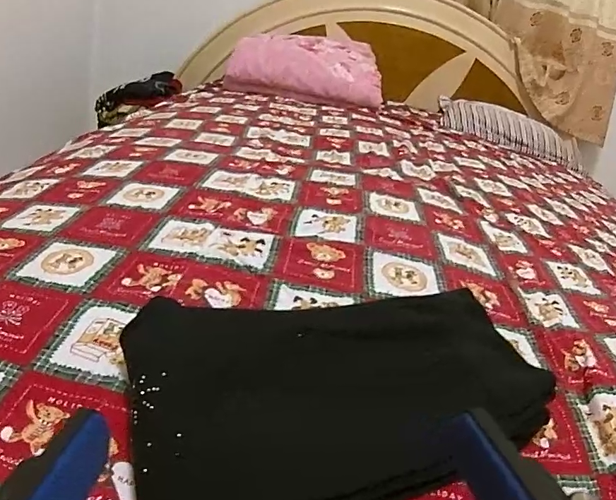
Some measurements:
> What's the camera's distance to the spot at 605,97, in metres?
1.648
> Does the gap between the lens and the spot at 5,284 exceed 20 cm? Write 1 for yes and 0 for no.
1
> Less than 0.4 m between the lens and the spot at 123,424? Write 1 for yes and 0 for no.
1
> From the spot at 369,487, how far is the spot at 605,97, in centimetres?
221.4
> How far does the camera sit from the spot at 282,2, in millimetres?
1679
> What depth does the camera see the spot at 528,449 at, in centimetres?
26.8
